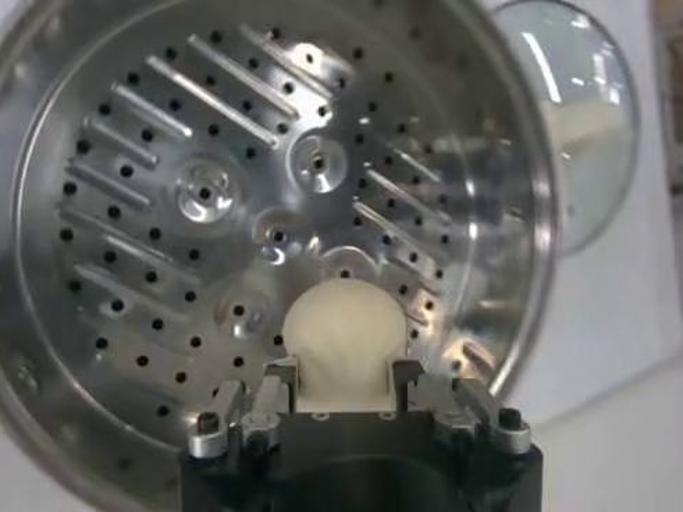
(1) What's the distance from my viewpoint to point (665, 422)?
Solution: 54.2 cm
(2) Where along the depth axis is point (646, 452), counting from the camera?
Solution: 50.7 cm
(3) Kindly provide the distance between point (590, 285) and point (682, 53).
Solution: 135.2 cm
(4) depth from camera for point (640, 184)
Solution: 61.5 cm
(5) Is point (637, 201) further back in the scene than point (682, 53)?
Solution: no
